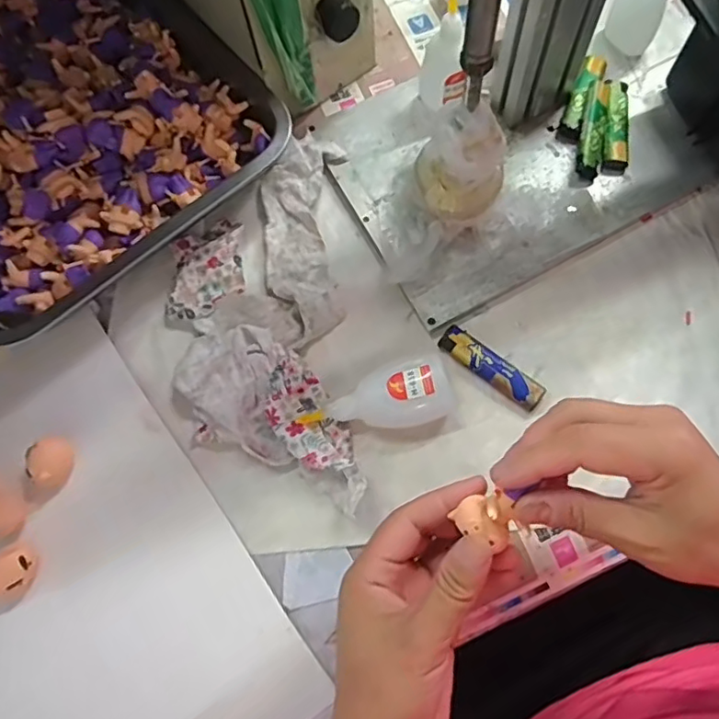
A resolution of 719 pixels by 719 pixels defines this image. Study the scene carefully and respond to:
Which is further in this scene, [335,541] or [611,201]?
[611,201]

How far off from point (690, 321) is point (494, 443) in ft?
0.573

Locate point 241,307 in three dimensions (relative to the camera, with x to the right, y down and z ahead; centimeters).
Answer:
(-8.1, -3.9, 41.9)

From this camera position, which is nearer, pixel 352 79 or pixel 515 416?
pixel 515 416

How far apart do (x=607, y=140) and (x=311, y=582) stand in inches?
15.26

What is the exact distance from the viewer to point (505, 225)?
0.419m

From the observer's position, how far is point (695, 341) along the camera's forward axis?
0.401m

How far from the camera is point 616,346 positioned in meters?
0.404

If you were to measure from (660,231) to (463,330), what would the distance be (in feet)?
0.590

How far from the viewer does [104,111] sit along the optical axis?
418 mm

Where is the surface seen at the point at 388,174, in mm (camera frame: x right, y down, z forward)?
(25, -147, 443)

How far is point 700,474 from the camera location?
0.814ft

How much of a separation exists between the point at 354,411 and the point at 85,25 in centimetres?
37.4

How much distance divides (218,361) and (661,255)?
1.108ft

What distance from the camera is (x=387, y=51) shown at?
1.611 ft

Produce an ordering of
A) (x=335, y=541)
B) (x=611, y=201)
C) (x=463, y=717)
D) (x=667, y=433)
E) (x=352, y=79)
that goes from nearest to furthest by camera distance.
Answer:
(x=667, y=433)
(x=335, y=541)
(x=611, y=201)
(x=352, y=79)
(x=463, y=717)

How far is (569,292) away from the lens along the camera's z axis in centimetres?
41.6

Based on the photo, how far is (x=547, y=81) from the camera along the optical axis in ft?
1.374

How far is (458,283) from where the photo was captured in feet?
1.365

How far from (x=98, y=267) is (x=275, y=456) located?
17.3 centimetres

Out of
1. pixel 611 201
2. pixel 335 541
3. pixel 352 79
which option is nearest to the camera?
pixel 335 541

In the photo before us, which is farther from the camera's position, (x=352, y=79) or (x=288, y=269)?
(x=352, y=79)

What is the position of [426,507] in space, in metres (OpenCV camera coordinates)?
(0.037, 0.077, 0.309)
